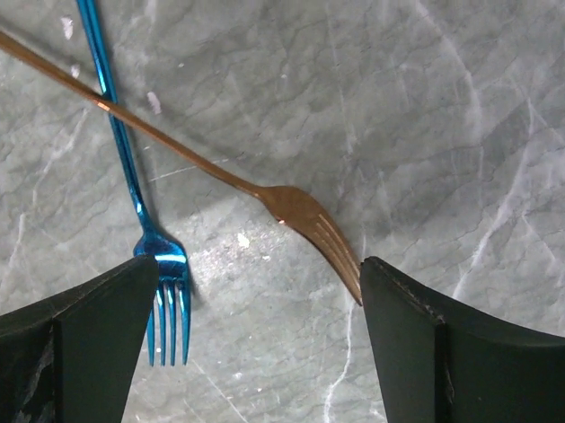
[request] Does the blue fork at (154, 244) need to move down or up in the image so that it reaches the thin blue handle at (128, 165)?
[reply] Up.
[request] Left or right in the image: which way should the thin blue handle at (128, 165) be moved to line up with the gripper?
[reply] Right.
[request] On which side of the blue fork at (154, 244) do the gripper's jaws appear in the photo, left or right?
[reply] Right.
